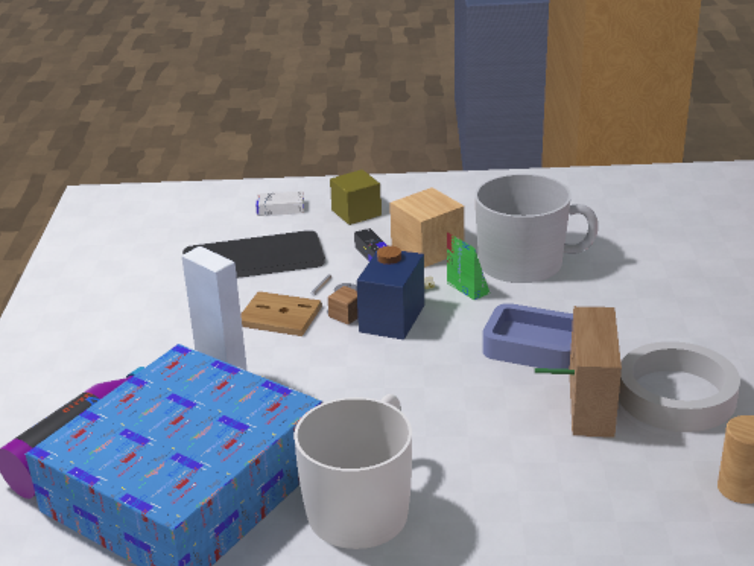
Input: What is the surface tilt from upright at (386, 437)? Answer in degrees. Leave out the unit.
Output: 2
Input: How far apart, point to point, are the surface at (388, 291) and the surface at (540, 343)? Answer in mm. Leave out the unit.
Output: 147
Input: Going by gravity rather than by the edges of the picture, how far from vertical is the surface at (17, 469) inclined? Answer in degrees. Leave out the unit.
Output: 1
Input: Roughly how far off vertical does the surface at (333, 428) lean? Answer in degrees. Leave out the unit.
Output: 2
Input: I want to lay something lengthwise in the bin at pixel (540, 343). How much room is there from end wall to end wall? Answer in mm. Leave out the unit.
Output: 70
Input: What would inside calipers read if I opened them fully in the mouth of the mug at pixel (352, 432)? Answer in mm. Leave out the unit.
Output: 84
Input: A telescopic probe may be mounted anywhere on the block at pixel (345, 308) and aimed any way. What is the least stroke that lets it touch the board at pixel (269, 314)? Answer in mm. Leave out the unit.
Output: 14
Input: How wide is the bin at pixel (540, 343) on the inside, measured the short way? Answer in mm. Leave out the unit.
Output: 46
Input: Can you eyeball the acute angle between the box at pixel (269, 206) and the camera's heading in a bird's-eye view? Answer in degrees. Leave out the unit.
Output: 89
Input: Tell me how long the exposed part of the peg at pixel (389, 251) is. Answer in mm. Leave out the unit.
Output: 7
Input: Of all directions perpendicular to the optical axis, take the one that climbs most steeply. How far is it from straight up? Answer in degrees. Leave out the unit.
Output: 31
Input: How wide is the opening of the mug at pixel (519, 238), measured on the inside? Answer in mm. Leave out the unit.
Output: 90
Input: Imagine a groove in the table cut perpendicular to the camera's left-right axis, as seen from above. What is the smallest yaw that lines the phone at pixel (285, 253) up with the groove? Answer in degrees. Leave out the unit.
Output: 80
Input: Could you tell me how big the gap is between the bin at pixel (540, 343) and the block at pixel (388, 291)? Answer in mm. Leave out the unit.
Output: 75
